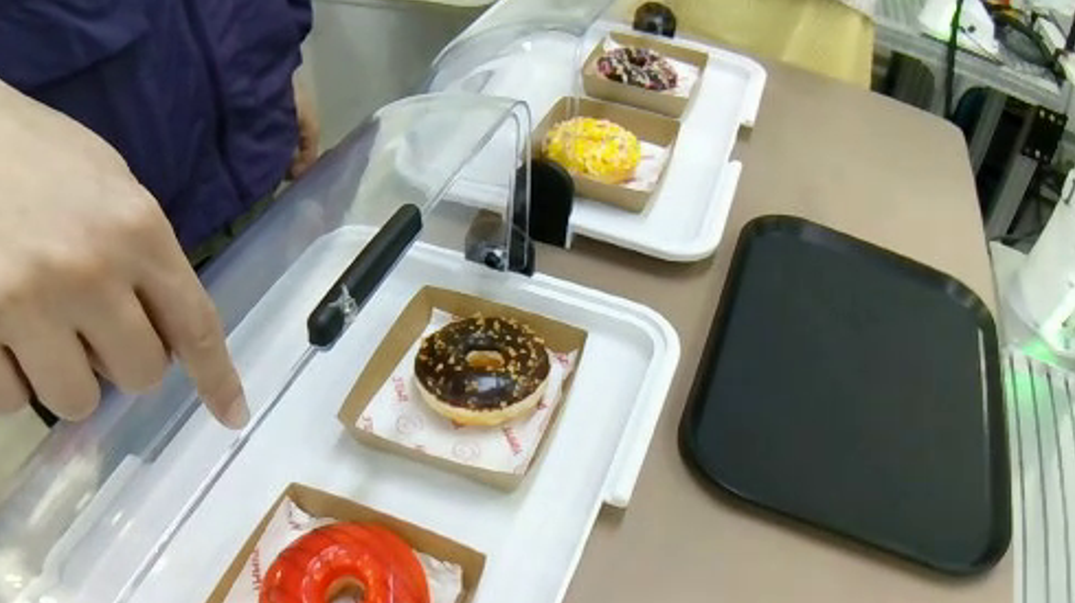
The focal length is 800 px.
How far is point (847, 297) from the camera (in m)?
0.643
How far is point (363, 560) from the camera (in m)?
0.432
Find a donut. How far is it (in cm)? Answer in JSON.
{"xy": [479, 367], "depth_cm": 54.1}
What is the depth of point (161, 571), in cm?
47.0
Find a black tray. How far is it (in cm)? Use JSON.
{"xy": [845, 406], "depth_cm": 56.0}
